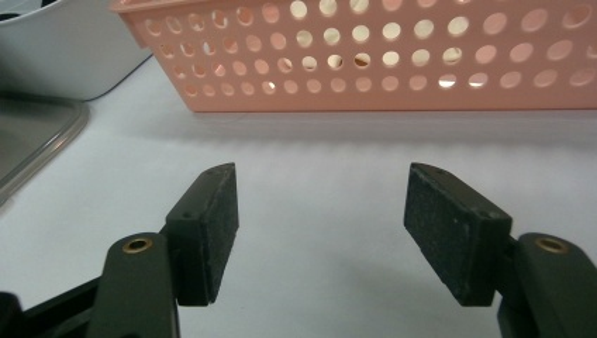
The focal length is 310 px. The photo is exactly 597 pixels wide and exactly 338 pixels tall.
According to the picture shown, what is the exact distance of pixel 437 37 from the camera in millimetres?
147

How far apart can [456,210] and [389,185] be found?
8.4 centimetres

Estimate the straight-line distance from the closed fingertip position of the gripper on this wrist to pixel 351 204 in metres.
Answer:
0.046

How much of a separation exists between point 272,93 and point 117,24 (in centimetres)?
18.6

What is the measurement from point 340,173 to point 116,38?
251 mm

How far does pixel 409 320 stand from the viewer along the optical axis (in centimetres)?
11.5

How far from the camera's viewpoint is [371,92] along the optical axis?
0.593 ft

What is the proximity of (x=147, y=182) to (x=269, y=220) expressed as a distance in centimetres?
9.2

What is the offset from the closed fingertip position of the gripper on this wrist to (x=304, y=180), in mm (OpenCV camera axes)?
(-5, 0, 57)

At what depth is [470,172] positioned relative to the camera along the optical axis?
5.93 inches

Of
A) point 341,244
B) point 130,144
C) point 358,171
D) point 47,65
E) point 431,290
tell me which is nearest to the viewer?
point 431,290

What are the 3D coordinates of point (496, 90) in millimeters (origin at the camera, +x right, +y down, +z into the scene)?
(105, -41, 161)

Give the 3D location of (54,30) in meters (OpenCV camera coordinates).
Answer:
(-0.188, -0.107, 0.235)

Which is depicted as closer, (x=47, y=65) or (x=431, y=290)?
(x=431, y=290)

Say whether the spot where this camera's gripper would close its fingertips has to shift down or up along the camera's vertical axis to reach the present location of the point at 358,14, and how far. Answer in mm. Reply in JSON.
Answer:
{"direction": "up", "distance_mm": 81}

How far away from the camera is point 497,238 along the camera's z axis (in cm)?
6.6

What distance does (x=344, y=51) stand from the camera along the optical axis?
0.164 m

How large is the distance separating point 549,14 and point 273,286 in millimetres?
166

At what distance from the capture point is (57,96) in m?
0.282

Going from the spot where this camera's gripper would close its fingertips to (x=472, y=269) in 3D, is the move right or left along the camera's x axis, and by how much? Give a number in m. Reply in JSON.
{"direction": "right", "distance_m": 0.031}

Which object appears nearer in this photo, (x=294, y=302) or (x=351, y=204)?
(x=294, y=302)

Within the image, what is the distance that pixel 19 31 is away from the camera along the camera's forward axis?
22.7cm

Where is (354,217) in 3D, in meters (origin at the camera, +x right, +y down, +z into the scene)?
(0.027, 0.024, 0.148)

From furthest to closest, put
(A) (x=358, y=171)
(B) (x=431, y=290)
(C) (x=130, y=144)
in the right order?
1. (C) (x=130, y=144)
2. (A) (x=358, y=171)
3. (B) (x=431, y=290)

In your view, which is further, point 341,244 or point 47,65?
point 47,65

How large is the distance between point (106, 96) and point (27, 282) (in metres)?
0.179

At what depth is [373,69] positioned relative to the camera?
0.168 metres
